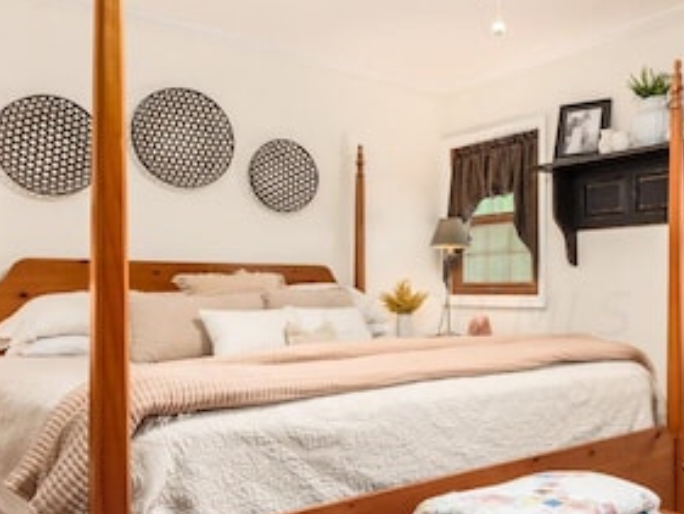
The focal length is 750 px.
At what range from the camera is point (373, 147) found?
183 inches

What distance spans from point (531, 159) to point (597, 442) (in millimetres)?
2184

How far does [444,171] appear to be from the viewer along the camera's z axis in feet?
16.0

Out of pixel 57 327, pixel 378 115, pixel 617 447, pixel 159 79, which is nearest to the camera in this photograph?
pixel 617 447

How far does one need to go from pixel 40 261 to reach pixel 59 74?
33.3 inches

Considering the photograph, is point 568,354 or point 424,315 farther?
point 424,315

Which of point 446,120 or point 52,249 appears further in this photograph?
point 446,120

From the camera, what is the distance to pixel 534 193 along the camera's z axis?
163 inches

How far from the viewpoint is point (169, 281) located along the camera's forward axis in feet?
12.6

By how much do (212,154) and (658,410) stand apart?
253 cm

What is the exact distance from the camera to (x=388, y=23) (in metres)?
3.85

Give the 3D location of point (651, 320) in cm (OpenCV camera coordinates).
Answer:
(151, 31, 347)

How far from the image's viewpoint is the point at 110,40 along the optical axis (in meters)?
1.54

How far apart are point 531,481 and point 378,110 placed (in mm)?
3206

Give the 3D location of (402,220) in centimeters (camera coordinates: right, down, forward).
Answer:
(40, -22, 474)

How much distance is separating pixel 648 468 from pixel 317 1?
2.52m

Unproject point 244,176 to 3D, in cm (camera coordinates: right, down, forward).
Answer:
(-48, -41, 417)

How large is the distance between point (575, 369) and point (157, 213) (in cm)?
231

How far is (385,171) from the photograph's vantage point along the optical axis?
15.4ft

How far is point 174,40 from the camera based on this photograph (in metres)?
4.01

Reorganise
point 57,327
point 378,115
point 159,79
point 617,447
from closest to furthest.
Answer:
point 617,447, point 57,327, point 159,79, point 378,115

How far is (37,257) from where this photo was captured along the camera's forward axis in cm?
363

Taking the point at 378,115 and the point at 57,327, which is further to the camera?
the point at 378,115
